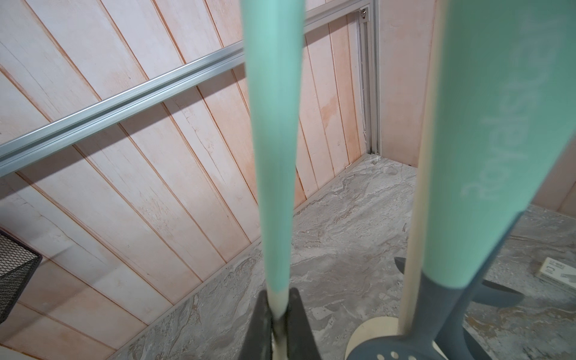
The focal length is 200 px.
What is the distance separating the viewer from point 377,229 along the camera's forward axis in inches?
17.15

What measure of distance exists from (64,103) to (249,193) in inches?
12.97

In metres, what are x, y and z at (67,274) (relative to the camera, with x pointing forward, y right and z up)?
(0.347, -0.372, -0.146)

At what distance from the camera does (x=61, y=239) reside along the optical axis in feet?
1.074

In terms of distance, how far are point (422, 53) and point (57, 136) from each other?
0.661 meters

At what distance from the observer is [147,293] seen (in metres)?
0.432

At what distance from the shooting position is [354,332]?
0.315 metres

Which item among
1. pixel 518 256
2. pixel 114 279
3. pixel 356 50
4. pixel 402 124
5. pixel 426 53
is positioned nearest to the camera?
pixel 518 256

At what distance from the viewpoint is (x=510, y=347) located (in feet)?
0.843

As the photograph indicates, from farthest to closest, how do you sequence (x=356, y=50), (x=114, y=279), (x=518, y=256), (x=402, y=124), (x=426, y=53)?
(x=402, y=124) → (x=356, y=50) → (x=426, y=53) → (x=114, y=279) → (x=518, y=256)

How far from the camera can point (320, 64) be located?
47.3 cm

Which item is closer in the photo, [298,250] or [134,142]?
[134,142]

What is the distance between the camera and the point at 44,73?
0.263 m

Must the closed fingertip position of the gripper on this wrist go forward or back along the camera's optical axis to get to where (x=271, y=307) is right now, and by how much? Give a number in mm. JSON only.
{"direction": "back", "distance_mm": 18}

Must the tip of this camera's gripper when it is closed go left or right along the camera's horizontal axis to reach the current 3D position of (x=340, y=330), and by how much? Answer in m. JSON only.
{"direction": "right", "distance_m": 0.093}

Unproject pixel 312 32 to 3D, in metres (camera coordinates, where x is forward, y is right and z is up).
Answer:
(0.436, 0.065, 0.308)

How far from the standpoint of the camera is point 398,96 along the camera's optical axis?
1.716ft

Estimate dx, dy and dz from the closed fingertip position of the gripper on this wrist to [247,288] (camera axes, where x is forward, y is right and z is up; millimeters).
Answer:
(332, -76, -156)

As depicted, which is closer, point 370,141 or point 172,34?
point 172,34

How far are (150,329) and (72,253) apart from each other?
0.694 feet

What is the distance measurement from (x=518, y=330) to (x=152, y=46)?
63.7 cm

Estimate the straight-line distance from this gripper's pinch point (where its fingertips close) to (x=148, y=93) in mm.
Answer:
340

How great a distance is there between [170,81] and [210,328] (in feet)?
1.375

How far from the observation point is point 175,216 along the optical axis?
41.3 cm

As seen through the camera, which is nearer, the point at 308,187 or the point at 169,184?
the point at 169,184

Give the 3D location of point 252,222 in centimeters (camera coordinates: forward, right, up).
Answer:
(51.5, -7.8, -9.1)

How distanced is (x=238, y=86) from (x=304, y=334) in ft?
1.337
